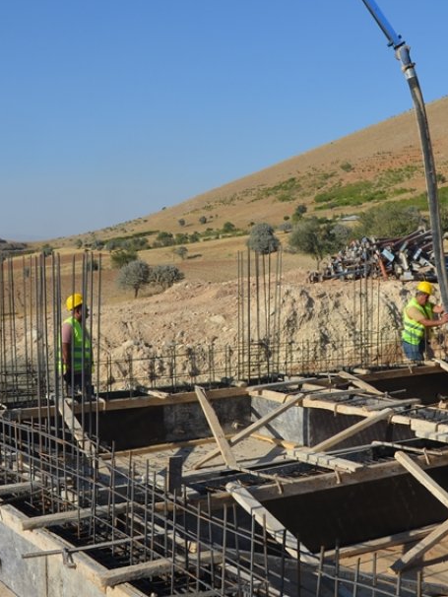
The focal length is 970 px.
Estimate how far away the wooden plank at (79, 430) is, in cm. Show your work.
Endpoints: (64, 397), (89, 454)
True size ≈ 39.6 cm
Size in pixels = √((89 − 64)² + (454 − 397)²) = 62 px
Depth = focal length × true size / size in pixels = 970 × 39.6 / 62 = 619.5 cm
